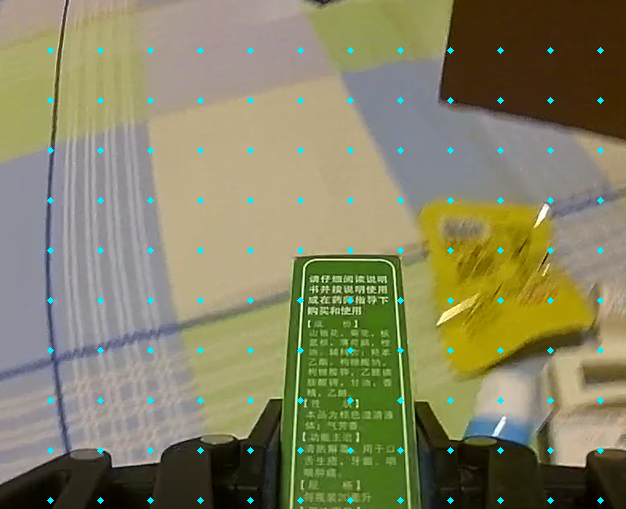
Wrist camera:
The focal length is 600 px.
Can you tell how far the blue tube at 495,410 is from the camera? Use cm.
About 25.1 centimetres.

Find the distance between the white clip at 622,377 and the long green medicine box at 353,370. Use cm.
It's about 19.6 centimetres.

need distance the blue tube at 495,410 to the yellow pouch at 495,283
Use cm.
They're about 7.8 centimetres apart.

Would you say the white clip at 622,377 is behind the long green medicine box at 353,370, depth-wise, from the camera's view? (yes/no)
Yes.

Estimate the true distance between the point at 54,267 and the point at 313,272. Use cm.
Around 23.8 centimetres.

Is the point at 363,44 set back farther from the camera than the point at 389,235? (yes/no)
Yes.

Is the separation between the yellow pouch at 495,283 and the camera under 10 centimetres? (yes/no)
No.

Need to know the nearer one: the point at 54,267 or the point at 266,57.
The point at 54,267.

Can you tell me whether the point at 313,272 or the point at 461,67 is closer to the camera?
Going with the point at 313,272.

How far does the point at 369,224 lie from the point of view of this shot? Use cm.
Its depth is about 35.2 centimetres.

